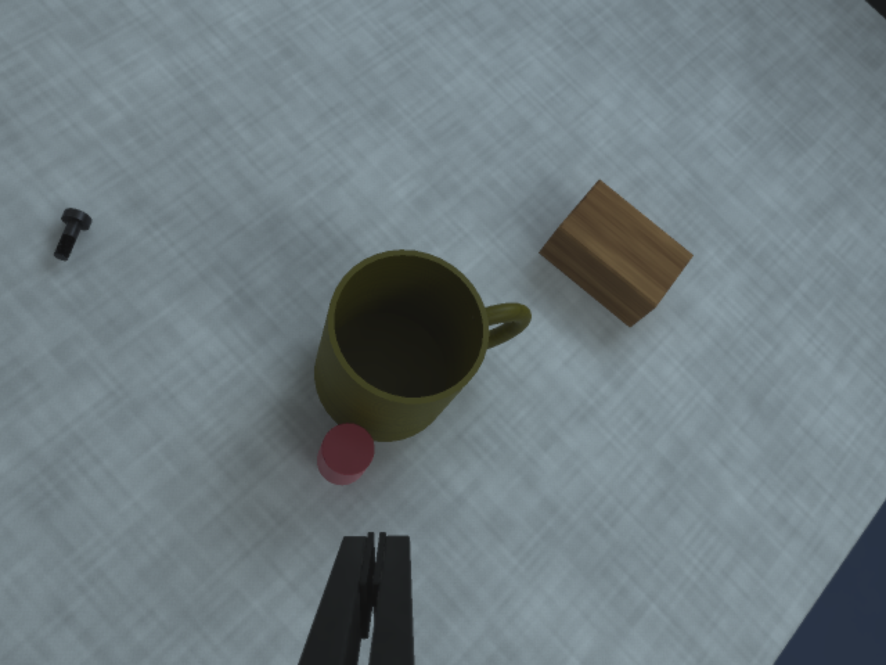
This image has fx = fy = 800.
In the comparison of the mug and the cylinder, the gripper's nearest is the cylinder.
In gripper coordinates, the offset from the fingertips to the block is 11.9 centimeters right, 0.8 centimeters up and 33.1 centimeters forward.
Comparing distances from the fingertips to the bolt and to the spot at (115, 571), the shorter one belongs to the spot at (115, 571).
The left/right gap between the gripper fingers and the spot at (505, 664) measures 4.8 centimeters right.
